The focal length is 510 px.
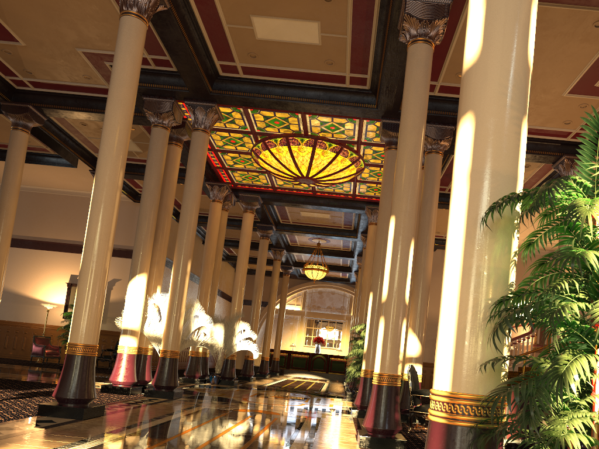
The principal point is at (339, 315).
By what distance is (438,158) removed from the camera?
33.4 feet

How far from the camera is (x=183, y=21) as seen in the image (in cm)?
792

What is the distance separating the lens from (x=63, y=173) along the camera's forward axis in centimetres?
1690

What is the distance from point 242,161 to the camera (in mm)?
13902

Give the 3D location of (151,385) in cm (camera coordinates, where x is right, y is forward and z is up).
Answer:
(-393, 1070, -148)

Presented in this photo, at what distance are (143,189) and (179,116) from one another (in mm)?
1759

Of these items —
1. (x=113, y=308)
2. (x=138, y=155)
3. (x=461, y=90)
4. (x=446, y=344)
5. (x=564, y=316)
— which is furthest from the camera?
(x=113, y=308)

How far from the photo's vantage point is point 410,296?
10787 millimetres

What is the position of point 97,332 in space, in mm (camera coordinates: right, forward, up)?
(-3120, 6575, -224)

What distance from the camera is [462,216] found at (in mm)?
2448

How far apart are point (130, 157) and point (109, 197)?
8.85m

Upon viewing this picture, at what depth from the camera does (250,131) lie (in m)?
12.0

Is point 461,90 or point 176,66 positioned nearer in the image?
point 461,90

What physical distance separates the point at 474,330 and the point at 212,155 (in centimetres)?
1281

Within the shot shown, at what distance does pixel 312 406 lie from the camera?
36.1 feet

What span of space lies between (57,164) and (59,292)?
209 inches

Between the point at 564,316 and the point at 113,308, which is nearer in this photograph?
the point at 564,316

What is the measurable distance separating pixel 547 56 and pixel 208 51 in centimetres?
572

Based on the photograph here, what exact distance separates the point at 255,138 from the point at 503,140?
424 inches

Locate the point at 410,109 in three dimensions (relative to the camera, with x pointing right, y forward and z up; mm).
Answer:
(896, 6707, 2711)

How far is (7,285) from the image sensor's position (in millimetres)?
18389

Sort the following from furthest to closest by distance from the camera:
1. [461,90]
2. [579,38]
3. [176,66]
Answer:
[176,66] > [579,38] > [461,90]

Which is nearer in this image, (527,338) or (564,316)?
(564,316)
